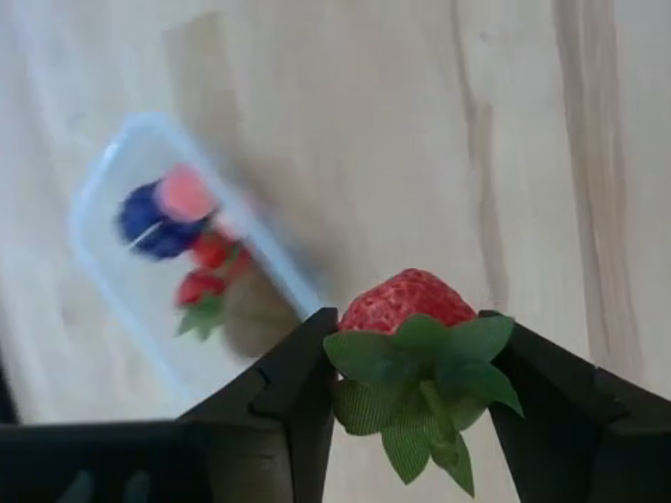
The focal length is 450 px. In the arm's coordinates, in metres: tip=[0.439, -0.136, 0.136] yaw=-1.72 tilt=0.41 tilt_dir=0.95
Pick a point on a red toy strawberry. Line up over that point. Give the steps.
Red toy strawberry: at (404, 296)
Where the gripper would land: (415, 334)
Offset right in the picture: about 0.001 m
Offset up in the picture: about 0.012 m
Picture right, in the arm's axes = (cos(yaw), sin(yaw)) = (cos(-1.72), sin(-1.72)) = (-0.149, -0.989)
Picture up, in the arm's axes = (-sin(yaw), cos(yaw)) = (0.989, -0.149)
Move = offset right * picture right + offset up * picture up = 0.001 * (-0.149, -0.989) + 0.012 * (0.989, -0.149) = (0.012, -0.003) m
Target = tip + move = (0.439, -0.136) + (0.012, -0.003) = (0.451, -0.139) m
Distance to move = sqrt(0.012^2 + (-0.003)^2) = 0.012 m
Lined up already (within 0.02 m)? 0.012 < 0.02, so yes
